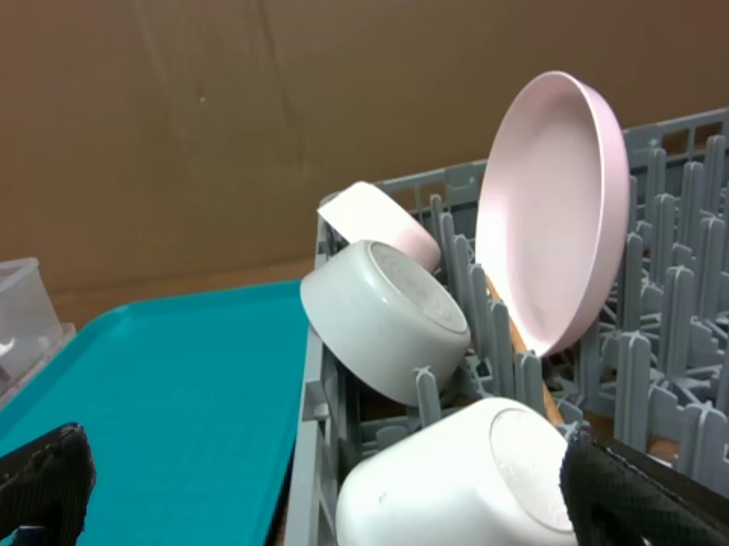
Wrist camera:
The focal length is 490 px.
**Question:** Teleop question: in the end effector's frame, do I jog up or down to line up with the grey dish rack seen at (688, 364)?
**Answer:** down

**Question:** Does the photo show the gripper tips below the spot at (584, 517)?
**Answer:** no

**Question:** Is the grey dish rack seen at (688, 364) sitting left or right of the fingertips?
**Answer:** right

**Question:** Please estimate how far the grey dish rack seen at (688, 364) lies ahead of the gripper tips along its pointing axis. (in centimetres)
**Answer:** about 19.0 centimetres

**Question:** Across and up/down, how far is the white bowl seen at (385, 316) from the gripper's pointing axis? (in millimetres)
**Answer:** 32 millimetres to the right / 64 millimetres down

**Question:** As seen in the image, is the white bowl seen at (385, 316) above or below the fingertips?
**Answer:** above

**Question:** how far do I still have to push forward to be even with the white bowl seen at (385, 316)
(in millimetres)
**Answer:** about 165 millimetres

